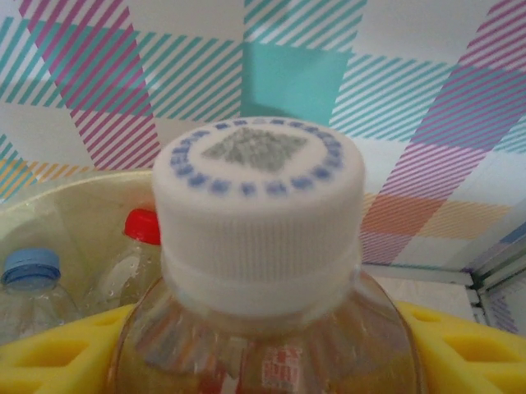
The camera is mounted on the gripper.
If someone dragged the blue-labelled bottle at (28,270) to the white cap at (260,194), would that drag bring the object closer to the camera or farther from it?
closer
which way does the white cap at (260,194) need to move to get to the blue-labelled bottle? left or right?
left
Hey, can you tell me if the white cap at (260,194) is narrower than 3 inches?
yes
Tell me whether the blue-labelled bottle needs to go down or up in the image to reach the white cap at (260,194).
up
